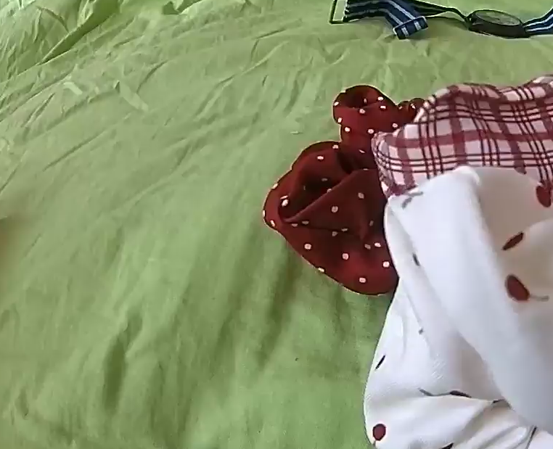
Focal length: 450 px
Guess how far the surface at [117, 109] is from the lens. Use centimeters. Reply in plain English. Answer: From the lens, the surface at [117, 109] is about 25.6 centimetres away.
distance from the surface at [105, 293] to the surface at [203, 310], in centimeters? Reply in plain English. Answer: The direct distance between the surface at [105, 293] and the surface at [203, 310] works out to 3.8 centimetres.
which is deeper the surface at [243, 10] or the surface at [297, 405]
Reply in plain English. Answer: Of the surface at [243, 10] and the surface at [297, 405], the one with the larger depth is the surface at [243, 10].
